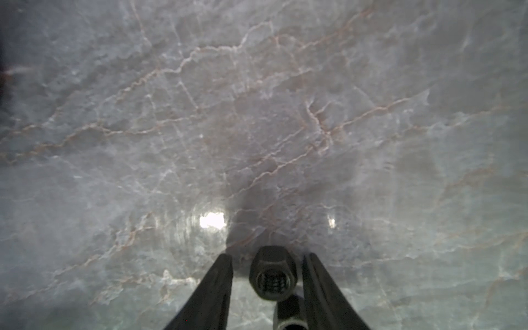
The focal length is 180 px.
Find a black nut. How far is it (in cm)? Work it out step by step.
Pixel: (274, 267)
Edge pixels: (250, 270), (297, 275)
Apparent span = sqrt((297 - 250)**2 + (275 - 270)**2) = 47 px
Actual span ~ 2.1 cm
Distance = focal length * actual span / apparent span = 180 * 2.1 / 47 = 8.0 cm
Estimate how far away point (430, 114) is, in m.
0.08
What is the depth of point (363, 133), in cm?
7.9
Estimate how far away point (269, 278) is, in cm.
8.5
